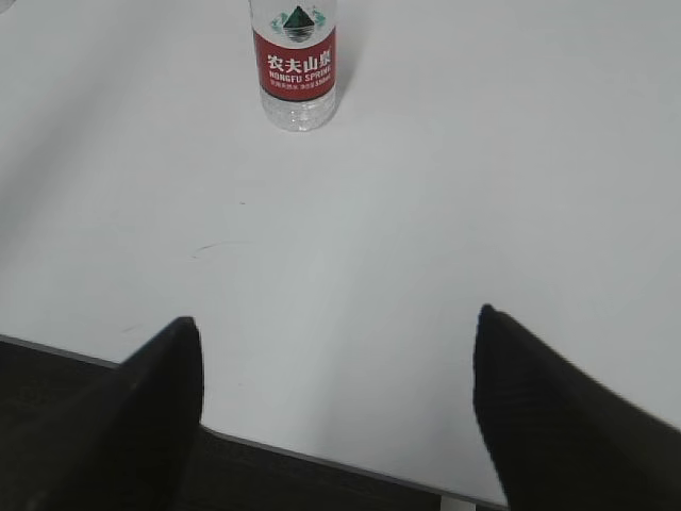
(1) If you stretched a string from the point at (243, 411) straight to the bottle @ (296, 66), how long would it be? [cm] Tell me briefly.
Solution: Estimated: 25.9 cm.
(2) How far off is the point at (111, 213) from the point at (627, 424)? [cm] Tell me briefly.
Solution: roughly 40.3 cm
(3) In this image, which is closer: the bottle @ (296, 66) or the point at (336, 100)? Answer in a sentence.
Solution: The bottle @ (296, 66) is closest.
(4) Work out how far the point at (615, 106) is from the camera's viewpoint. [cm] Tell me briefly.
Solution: About 51.0 cm.
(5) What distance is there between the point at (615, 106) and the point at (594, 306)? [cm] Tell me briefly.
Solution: Around 22.5 cm.
